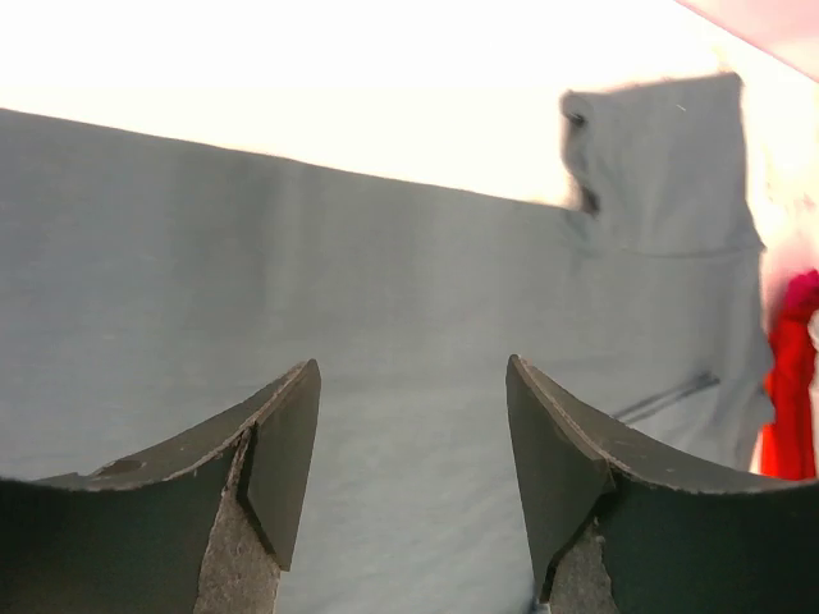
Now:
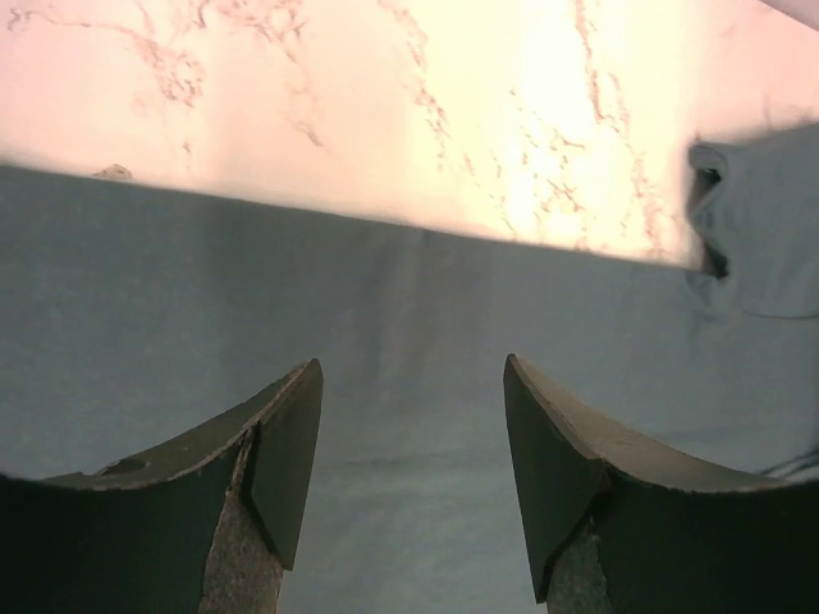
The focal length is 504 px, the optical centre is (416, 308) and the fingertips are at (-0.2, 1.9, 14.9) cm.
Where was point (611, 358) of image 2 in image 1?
[497, 290]
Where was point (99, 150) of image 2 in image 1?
out of view
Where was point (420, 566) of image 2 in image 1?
[321, 488]
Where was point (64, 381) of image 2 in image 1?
out of view
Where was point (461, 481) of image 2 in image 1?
[358, 405]
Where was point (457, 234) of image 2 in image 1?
[345, 170]
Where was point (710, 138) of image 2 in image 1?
[578, 88]
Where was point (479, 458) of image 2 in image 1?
[374, 383]
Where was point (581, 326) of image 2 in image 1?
[468, 259]
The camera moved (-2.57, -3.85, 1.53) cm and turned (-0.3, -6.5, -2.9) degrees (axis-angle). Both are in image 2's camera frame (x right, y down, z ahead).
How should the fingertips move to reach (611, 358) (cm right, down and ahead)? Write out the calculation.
Same point in image 1: (497, 290)
Lens distortion: small
Without the rotation = (497, 290) rotated by (0.3, 6.5, 2.9) degrees = (558, 293)
Parallax in y = 293 - 358 = -65 px
Pixels from centre = 293 - 308 = -15 px
Depth = (focal length * move down - pixels from centre * move ahead) / parallax = (504 * (-3.85) - (-15) * 1.53) / (-65) = (-1940.4 - (-22.95)) / (-65) = -1917.45 / (-65) = 29.5 cm
Right of the camera = (x - centre x) * depth / focal length = (611 - 416) * 29.5 / 504 = 11.4 cm
Down from the camera = (y - centre y) * depth / focal length = (358 - 308) * 29.5 / 504 = 2.9 cm
Offset = (right, down, depth) - fingertips = (11.4, 2.9, 29.5) - (-0.2, 1.9, 14.9) = (11.6, 1.0, 14.6) cm
Between the fingers? no
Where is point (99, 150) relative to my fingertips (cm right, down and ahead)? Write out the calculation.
Same point in image 1: out of view, so can't triangulate
Depth ≈ 18.0 cm
Right of the camera ≈ -11.5 cm
Down from the camera ≈ -5.8 cm
Offset = (right, down, depth) - fingertips = (-11.5, -5.8, 18.0) - (-0.2, 1.9, 14.9) = (-11.3, -7.7, 3.1) cm
Between the fingers? no
